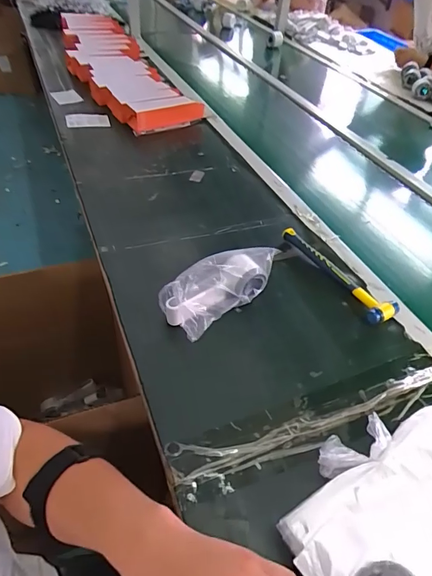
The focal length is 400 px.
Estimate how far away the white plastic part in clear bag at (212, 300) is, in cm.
61.3
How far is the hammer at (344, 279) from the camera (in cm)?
69.6
